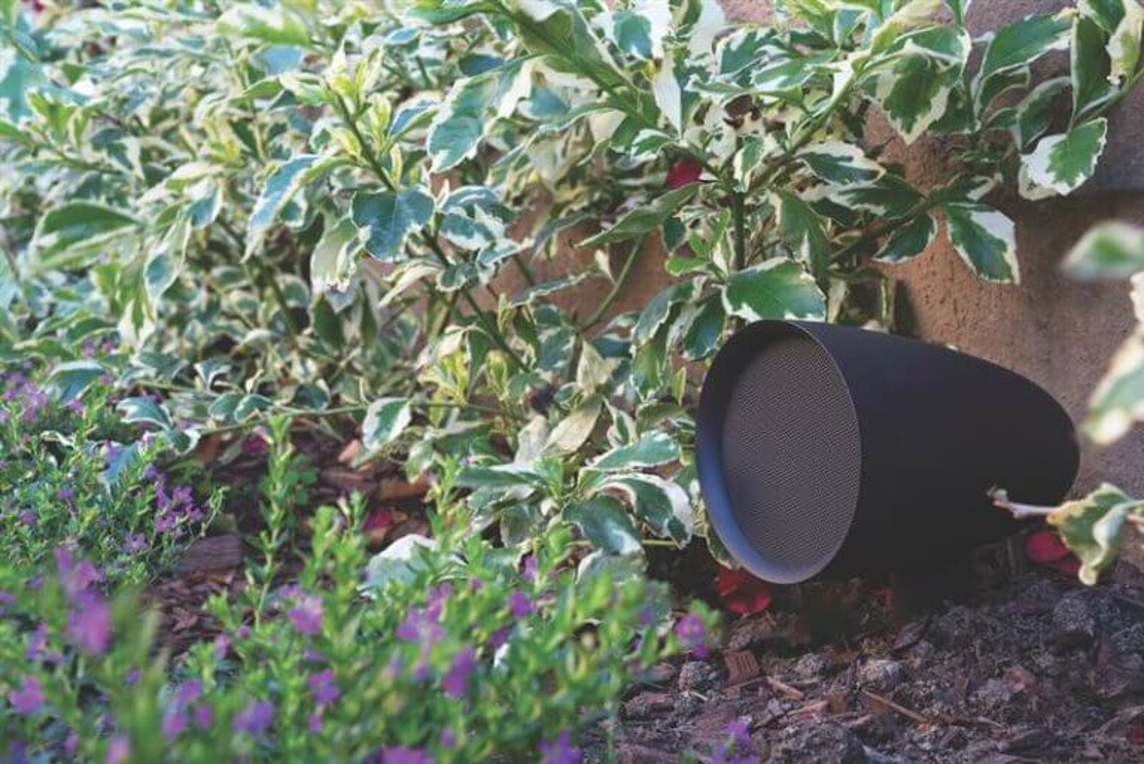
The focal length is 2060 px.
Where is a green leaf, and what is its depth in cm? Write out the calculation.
Location: (644, 218)
Edges: (581, 246), (697, 186)
Apparent span = sqrt((697 - 581)^2 + (246 - 186)^2) = 131 px
Physical span: about 7.9 cm
Distance from the camera = focal length * physical span / apparent span = 2060 * 7.9 / 131 = 124.2 cm
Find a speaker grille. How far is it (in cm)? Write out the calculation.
Location: (793, 456)
Edges: (787, 337), (796, 578)
Apparent span = sqrt((796 - 787)^2 + (578 - 337)^2) = 241 px
Physical span: about 13.4 cm
Distance from the camera = focal length * physical span / apparent span = 2060 * 13.4 / 241 = 114.5 cm
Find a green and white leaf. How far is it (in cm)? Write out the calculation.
Location: (76, 234)
Edges: (32, 252), (128, 213)
Apparent span = sqrt((128 - 32)^2 + (252 - 213)^2) = 104 px
Physical span: about 7.6 cm
Distance from the camera = focal length * physical span / apparent span = 2060 * 7.6 / 104 = 150.5 cm
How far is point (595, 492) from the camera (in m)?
1.200
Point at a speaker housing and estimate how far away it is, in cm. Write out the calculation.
Location: (866, 451)
Edges: (696, 449), (1077, 451)
Apparent span = sqrt((1077 - 696)^2 + (451 - 449)^2) = 381 px
Physical span: about 21.0 cm
Distance from the camera = focal length * physical span / apparent span = 2060 * 21.0 / 381 = 113.5 cm
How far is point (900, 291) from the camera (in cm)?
133.8
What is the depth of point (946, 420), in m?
1.119
